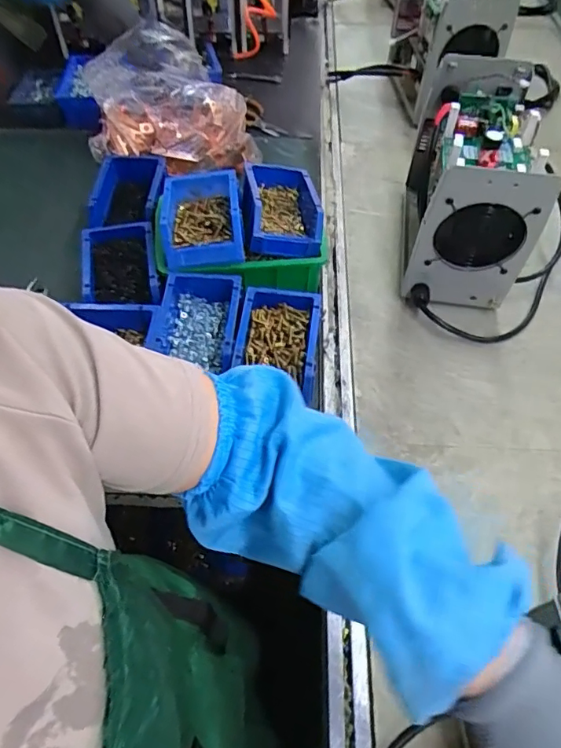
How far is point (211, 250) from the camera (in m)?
0.700
